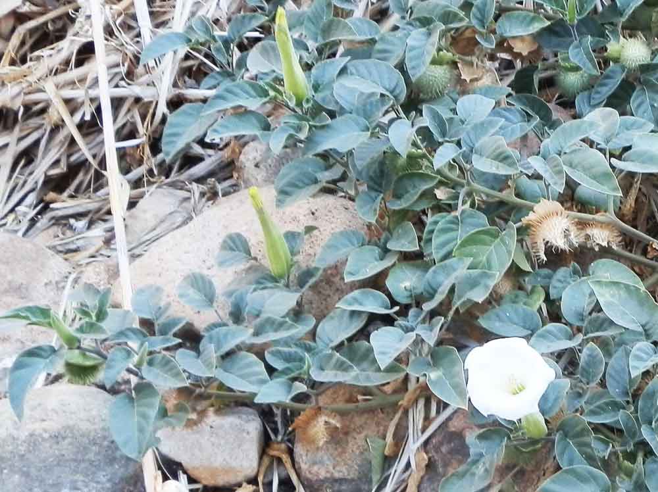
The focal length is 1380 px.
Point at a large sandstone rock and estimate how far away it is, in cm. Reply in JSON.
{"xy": [245, 222], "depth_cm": 151.1}
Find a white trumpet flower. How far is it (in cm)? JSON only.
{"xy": [508, 382], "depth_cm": 118.3}
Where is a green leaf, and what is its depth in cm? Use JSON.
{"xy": [135, 419], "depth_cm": 123.5}
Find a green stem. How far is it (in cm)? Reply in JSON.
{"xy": [329, 408], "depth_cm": 135.6}
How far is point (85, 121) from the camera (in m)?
1.77
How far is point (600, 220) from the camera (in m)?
1.35
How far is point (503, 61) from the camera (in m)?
1.65
